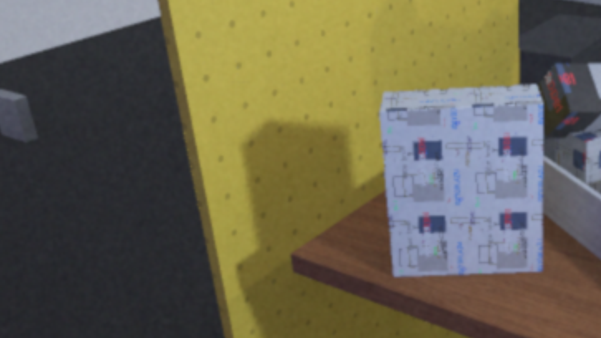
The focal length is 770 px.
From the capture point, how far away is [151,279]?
2426 mm

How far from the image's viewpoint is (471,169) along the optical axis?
2.622 ft

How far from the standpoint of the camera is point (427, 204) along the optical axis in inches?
32.48

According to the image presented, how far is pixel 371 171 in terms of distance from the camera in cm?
126.2

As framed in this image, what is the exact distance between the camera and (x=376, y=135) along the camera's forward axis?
49.30 inches

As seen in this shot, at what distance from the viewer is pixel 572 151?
97.2cm

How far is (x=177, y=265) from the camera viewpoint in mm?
2477

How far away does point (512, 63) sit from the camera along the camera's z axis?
155.2 centimetres
